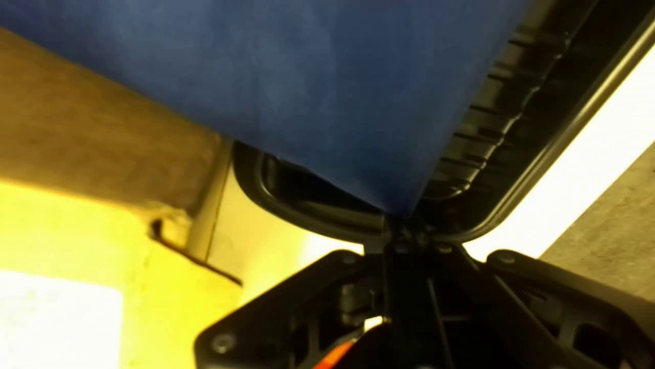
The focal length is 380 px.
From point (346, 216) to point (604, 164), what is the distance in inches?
6.10

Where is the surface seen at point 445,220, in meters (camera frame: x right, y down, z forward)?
(0.071, 0.021, 0.228)

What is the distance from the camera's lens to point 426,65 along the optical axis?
0.16m

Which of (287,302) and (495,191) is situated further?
(495,191)

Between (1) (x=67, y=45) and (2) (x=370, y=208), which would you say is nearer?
(1) (x=67, y=45)

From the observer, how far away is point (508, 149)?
0.685ft

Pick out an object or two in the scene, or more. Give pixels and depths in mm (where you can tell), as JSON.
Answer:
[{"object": "blue cloth", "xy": [328, 93]}, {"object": "black ribbed tray", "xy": [537, 145], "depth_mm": 190}]

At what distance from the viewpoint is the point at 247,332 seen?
0.09 m

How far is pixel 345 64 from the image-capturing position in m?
0.16

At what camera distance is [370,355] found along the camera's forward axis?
8.4 cm

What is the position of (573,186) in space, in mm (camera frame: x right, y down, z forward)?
(151, 0, 232)

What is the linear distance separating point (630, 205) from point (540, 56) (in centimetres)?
125.5

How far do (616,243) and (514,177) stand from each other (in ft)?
4.43

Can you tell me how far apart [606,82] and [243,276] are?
25.5cm

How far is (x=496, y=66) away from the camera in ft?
0.60

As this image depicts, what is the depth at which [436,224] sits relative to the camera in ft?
0.75

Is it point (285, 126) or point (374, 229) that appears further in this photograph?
point (374, 229)

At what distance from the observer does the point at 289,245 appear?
268 millimetres
